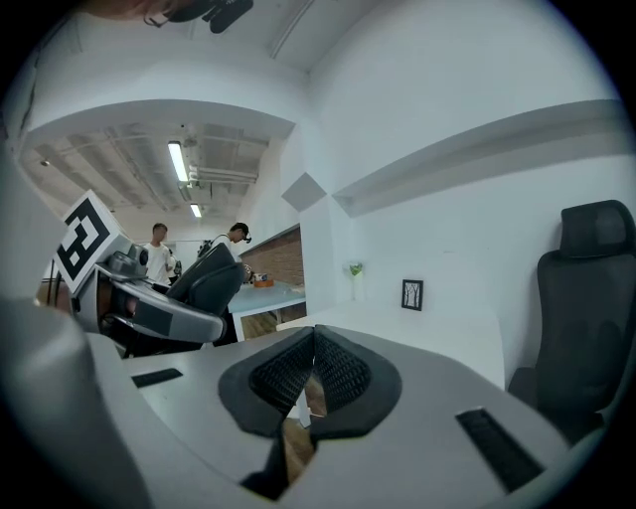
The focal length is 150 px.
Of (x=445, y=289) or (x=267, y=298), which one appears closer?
(x=445, y=289)

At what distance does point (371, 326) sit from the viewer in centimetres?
58.4

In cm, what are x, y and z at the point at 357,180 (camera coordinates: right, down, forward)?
(21.3, -39.1, 76.4)

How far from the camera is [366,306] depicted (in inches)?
32.13

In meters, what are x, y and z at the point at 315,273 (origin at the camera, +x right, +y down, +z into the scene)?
(-0.020, 0.161, 1.086)

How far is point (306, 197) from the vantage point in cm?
105.4

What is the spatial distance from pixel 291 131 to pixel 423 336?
1.517 metres

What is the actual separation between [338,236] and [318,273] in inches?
12.00

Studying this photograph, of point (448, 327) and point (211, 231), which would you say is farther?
point (211, 231)

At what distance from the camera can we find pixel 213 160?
236.2cm

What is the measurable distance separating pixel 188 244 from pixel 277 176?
14.015ft

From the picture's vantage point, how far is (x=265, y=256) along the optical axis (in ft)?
8.701

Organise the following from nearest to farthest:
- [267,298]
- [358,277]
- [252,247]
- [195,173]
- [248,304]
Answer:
[358,277] < [248,304] < [267,298] < [195,173] < [252,247]

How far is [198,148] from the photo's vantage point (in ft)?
6.297

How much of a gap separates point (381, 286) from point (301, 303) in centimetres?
108.9

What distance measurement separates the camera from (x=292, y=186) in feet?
3.337

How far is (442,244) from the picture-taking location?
0.573m

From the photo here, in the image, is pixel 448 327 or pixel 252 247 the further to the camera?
pixel 252 247

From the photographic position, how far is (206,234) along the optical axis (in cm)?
429.5

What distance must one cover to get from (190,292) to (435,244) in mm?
831

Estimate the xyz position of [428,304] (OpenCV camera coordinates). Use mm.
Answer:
(545, 261, 622)

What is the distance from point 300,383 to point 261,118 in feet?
4.540

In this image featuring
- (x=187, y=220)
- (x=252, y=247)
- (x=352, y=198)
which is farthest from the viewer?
(x=187, y=220)
